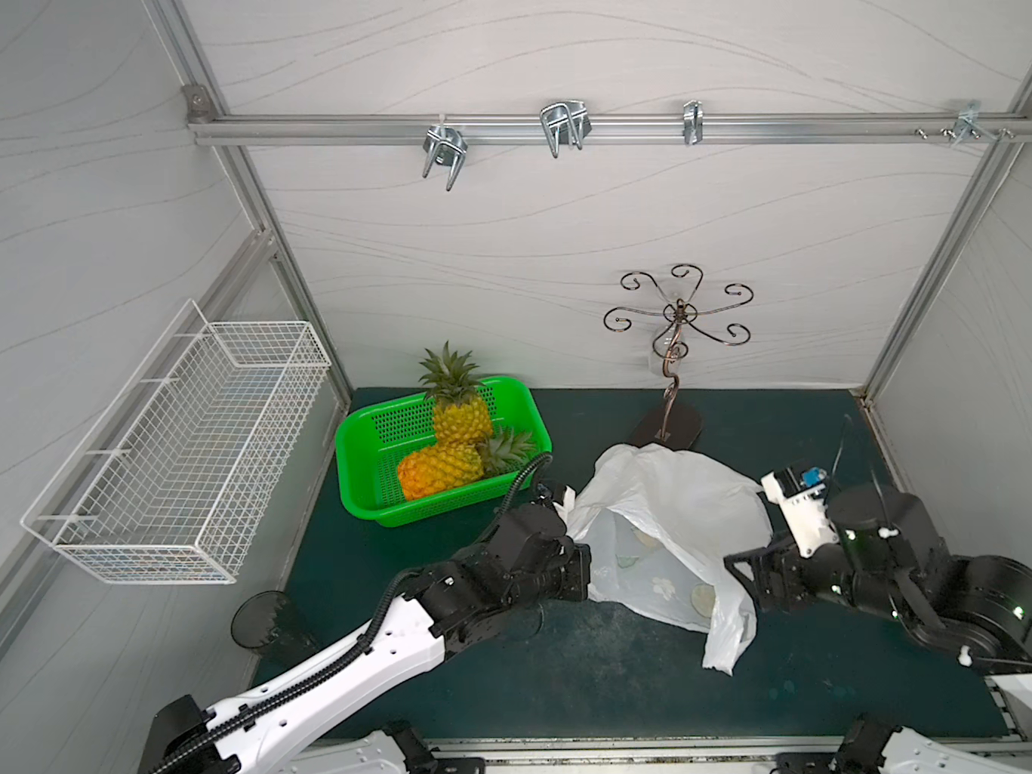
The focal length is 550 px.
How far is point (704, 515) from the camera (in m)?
0.926
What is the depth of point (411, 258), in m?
1.010
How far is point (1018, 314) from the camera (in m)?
0.856
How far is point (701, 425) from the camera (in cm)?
114.8
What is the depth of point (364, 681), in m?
0.464
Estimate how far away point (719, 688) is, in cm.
83.8
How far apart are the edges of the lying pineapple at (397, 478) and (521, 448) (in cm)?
22.3
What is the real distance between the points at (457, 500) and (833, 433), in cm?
79.1
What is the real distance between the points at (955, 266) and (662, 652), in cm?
86.0
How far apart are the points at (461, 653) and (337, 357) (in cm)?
84.4
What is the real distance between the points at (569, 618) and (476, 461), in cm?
32.3
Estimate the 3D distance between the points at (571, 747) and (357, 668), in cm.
45.7
